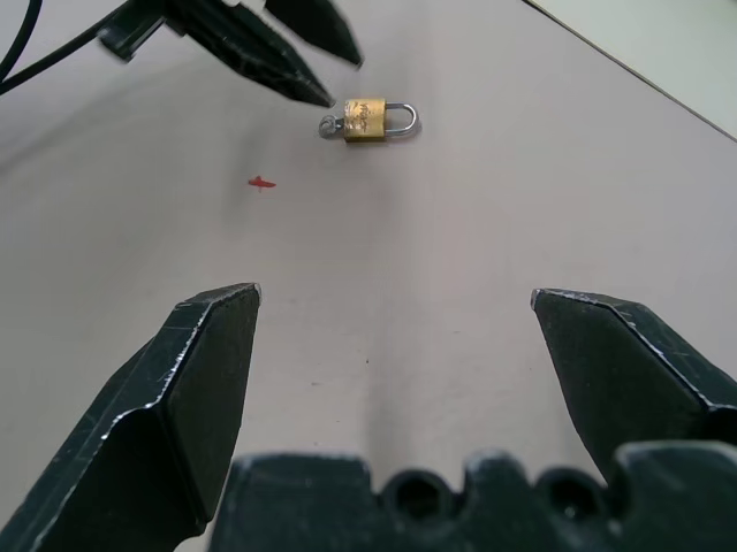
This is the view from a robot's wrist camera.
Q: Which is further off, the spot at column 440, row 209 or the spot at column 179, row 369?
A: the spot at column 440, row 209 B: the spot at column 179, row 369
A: A
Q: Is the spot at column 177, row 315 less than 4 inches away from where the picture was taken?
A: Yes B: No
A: A
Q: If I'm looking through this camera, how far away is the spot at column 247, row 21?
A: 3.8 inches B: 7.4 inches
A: B
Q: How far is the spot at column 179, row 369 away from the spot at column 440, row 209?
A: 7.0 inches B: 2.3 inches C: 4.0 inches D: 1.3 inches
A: A
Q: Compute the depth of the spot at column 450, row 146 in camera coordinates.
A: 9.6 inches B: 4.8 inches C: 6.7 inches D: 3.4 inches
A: A
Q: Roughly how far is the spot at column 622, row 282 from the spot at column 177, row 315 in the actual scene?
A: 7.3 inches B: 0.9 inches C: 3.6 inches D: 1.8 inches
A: A
